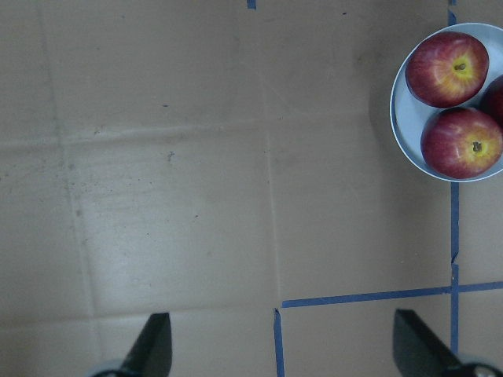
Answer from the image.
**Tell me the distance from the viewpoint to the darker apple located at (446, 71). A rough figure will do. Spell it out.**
Thirty-seven centimetres.

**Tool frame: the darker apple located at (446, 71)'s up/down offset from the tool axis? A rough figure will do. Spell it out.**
Up sixteen centimetres.

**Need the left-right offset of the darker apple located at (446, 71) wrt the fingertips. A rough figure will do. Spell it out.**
Right eighteen centimetres.

